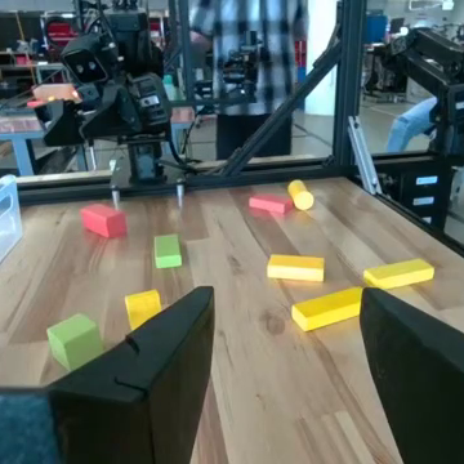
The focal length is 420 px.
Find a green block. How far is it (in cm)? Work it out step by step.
Pixel: (75, 340)
Endpoints: (53, 352), (98, 330)
Apparent size = √((98 − 53)² + (352 − 330)²) = 50 px
Physical size ≈ 3.9 cm
Distance from the camera = focal length × physical size ÷ apparent size = 420 × 3.9 ÷ 50 = 32.8 cm
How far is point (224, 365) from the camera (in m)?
0.342
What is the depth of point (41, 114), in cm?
54.4
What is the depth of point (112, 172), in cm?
77.4
